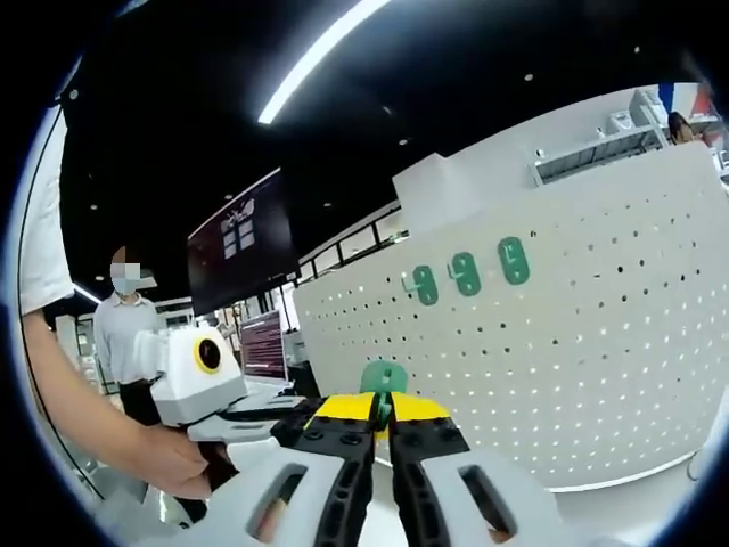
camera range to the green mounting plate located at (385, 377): 12 cm.
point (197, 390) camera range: 11 cm.
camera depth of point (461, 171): 256 cm.
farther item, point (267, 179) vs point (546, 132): Point (546, 132).
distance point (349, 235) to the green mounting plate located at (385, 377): 443 cm.
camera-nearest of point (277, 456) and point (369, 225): Point (277, 456).
